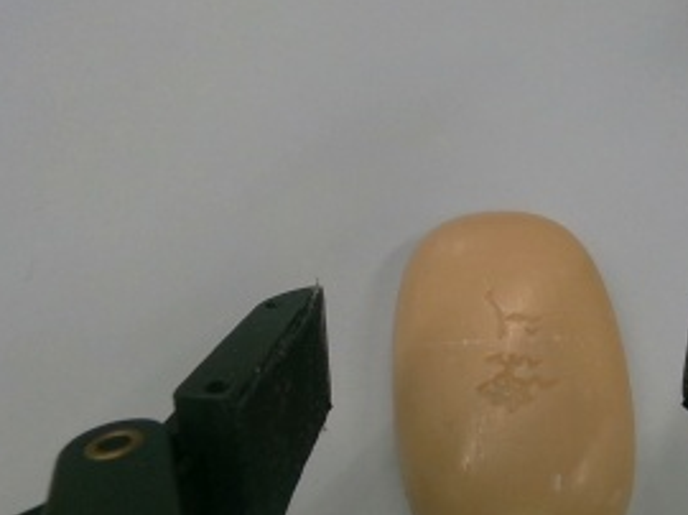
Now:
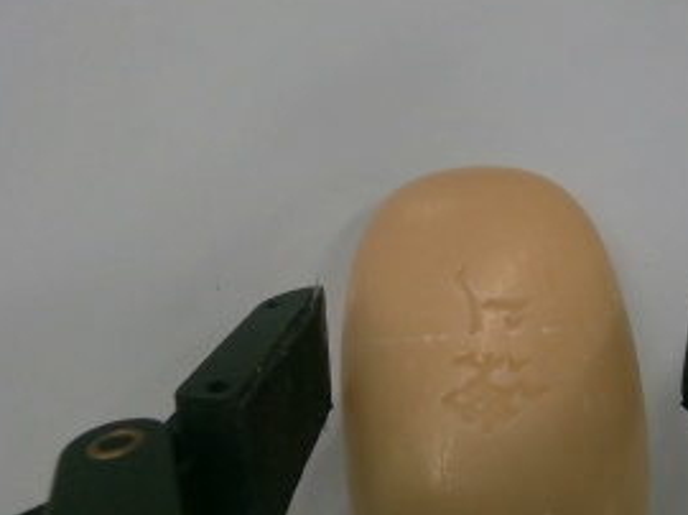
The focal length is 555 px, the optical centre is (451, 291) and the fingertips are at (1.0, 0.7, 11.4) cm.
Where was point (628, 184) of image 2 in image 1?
[620, 227]
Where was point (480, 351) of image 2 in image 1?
[505, 352]
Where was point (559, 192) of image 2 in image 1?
[564, 232]
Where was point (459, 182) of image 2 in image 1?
[486, 222]
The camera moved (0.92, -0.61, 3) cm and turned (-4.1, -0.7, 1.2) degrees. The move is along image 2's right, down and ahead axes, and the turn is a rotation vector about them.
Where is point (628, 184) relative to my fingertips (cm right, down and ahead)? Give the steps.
In image 1: (620, 227)
Lens distortion: small
Without the rotation = (620, 227) rotated by (4.1, 0.7, -1.2) degrees = (628, 182)
Parallax in y = 182 - 184 = -2 px, too small to triangulate
Estimated depth ~ 14.3 cm
Right of the camera = (x - centre x) * depth / focal length = (628 - 451) * 14.3 / 555 = 4.6 cm
Down from the camera = (y - centre y) * depth / focal length = (184 - 291) * 14.3 / 555 = -2.8 cm
Offset = (right, down, depth) - fingertips = (4.6, -2.8, 14.3) - (1.0, 0.7, 11.4) = (3.6, -3.5, 2.9) cm
Would closing now pinch that exact spot? no
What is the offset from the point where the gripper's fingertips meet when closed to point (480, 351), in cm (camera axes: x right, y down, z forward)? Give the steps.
In image 1: (505, 352)
Lens distortion: small
Without the rotation = (505, 352) rotated by (4.1, 0.7, -1.2) degrees = (512, 311)
Parallax in y = 311 - 351 = -40 px
Pixels from centre = 311 - 291 = 20 px
Depth = (focal length * move down - pixels from centre * move ahead) / parallax = (555 * (-0.61) - 20 * 3) / (-40) = (-338.55 - 60) / (-40) = -398.55 / (-40) = 10.0 cm
Right of the camera = (x - centre x) * depth / focal length = (480 - 451) * 10.0 / 555 = 0.5 cm
Down from the camera = (y - centre y) * depth / focal length = (351 - 291) * 10.0 / 555 = 1.1 cm
Offset = (right, down, depth) - fingertips = (0.5, 1.1, 10.0) - (1.0, 0.7, 11.4) = (-0.5, 0.4, -1.4) cm
Would closing now pinch that exact spot? yes
